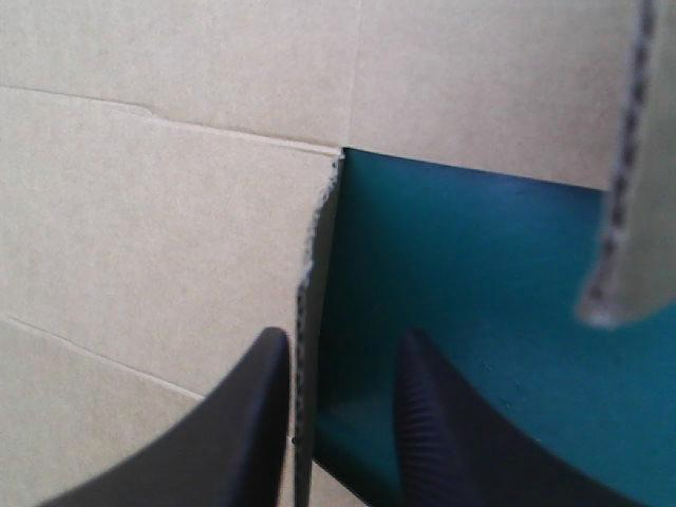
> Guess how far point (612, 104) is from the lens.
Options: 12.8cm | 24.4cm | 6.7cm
12.8cm
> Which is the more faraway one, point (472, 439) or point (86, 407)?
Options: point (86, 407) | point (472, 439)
point (86, 407)
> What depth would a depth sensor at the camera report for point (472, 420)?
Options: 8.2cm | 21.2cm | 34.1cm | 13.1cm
8.2cm
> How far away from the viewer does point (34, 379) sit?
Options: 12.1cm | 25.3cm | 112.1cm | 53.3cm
25.3cm
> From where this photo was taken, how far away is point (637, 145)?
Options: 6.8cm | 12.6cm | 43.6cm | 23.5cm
12.6cm
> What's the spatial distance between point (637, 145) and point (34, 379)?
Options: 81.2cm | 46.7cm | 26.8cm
26.8cm
